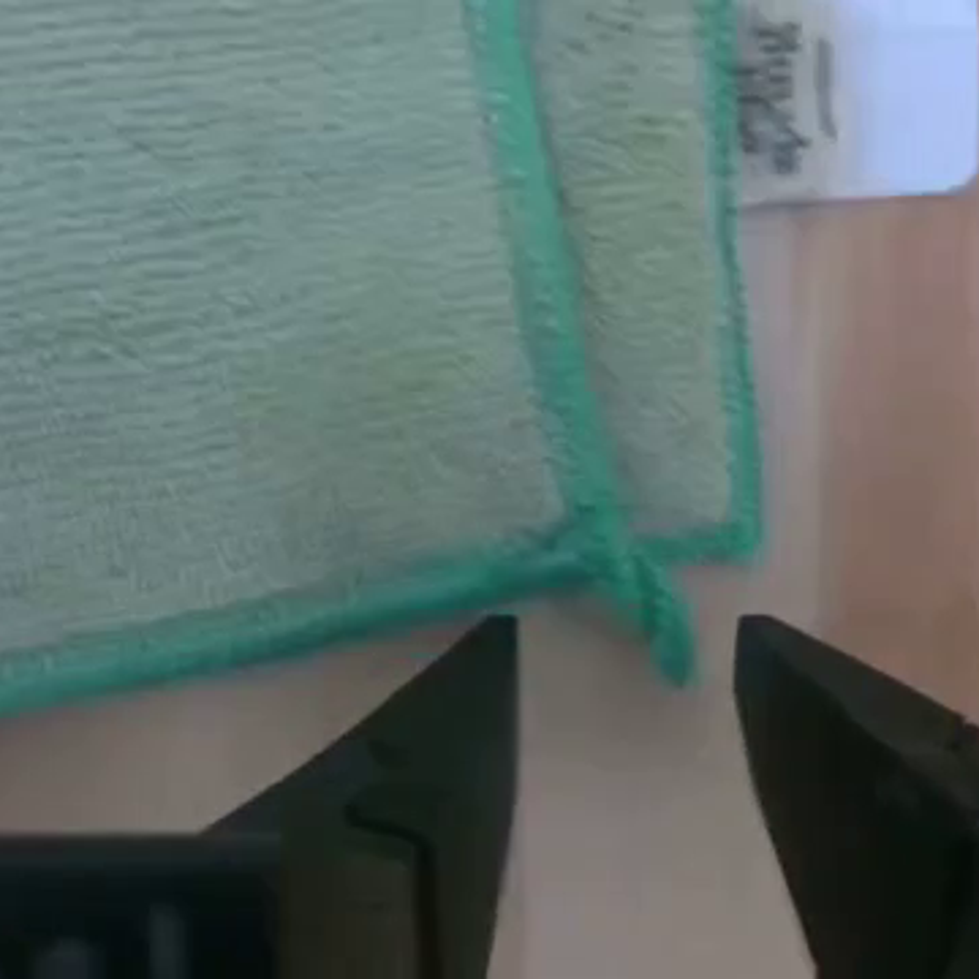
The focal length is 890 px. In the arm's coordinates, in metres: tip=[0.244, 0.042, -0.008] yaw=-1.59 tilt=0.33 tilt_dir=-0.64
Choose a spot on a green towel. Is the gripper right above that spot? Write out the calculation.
Green towel: pixel (210, 349)
Going straight down, the gripper lands at: (610, 627)
Error right in the image ≈ -0.049 m
Error up in the image ≈ 0.036 m
Image right, in the arm's axes = (cos(yaw), sin(yaw)) = (cos(-1.59), sin(-1.59)) = (-0.019, -1.000)
Image up, in the arm's axes = (-sin(yaw), cos(yaw)) = (1.000, -0.019)
Move = error right * image right + error up * image up = -0.049 * (-0.019, -1.000) + 0.036 * (1.000, -0.019) = (0.037, 0.048) m
Target = tip + move = (0.244, 0.042) + (0.037, 0.048) = (0.281, 0.090) m
Distance to move = sqrt(0.037^2 + 0.048^2) = 0.061 m
Lined up (within 0.02 m)? 0.061 >= 0.02, so no
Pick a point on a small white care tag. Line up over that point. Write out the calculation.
Small white care tag: pixel (857, 69)
Going straight down, the gripper lands at: (610, 627)
Error right in the image ≈ 0.036 m
Error up in the image ≈ 0.076 m
Image right, in the arm's axes = (cos(yaw), sin(yaw)) = (cos(-1.59), sin(-1.59)) = (-0.019, -1.000)
Image up, in the arm's axes = (-sin(yaw), cos(yaw)) = (1.000, -0.019)
Move = error right * image right + error up * image up = 0.036 * (-0.019, -1.000) + 0.076 * (1.000, -0.019) = (0.075, -0.037) m
Target = tip + move = (0.244, 0.042) + (0.075, -0.037) = (0.319, 0.005) m
Distance to move = sqrt(0.075^2 + (-0.037)^2) = 0.084 m
Lined up to begin with (within 0.02 m)? 0.084 >= 0.02, so no
